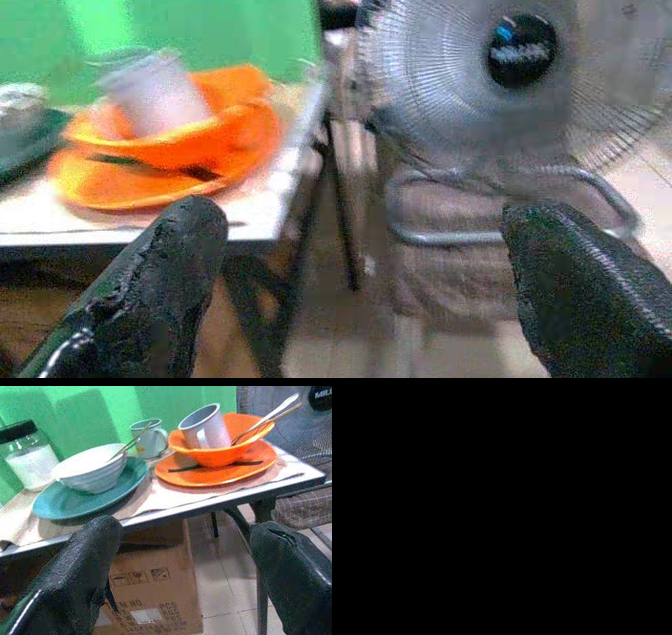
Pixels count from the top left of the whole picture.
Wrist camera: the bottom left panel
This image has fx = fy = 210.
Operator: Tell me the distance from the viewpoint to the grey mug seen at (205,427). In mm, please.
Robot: Approximately 355 millimeters
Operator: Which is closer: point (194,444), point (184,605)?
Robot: Point (194,444)
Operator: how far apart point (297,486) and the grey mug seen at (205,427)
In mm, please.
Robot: Approximately 170 millimeters
